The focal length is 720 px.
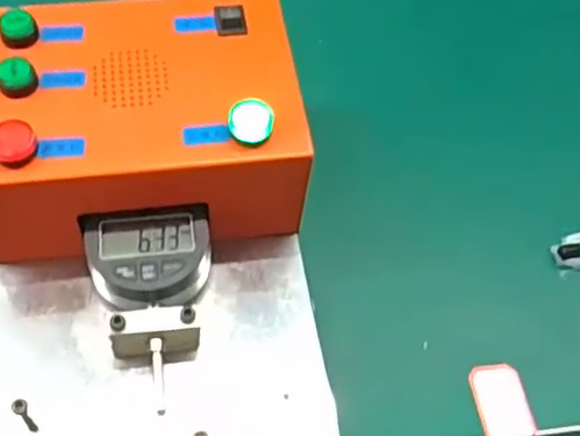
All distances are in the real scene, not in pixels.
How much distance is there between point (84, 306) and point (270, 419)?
10.0 centimetres

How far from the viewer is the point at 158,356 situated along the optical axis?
30.7cm

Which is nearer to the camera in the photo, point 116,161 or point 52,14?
point 116,161

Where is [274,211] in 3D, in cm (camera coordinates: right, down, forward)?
(-0.8, -0.3, 35.3)

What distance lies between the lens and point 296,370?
0.327 meters

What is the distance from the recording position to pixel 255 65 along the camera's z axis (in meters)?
0.334

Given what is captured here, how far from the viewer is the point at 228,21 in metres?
0.343

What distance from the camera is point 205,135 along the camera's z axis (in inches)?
12.20

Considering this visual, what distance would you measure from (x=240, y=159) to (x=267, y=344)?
3.39 inches

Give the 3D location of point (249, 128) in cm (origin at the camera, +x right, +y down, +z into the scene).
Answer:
(-1.8, -3.8, 30.8)

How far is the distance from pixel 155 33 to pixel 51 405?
0.176 meters

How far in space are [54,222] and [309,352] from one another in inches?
5.26

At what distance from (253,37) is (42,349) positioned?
17.5cm

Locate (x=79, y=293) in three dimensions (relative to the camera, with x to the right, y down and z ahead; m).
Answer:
(-0.099, 0.036, 0.334)

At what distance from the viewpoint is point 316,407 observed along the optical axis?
0.318m

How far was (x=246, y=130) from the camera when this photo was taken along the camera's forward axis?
308 millimetres

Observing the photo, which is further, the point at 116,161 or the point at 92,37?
the point at 92,37

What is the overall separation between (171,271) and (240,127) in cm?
6.9

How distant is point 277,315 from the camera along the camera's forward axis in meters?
0.339

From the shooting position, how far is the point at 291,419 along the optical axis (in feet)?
1.031
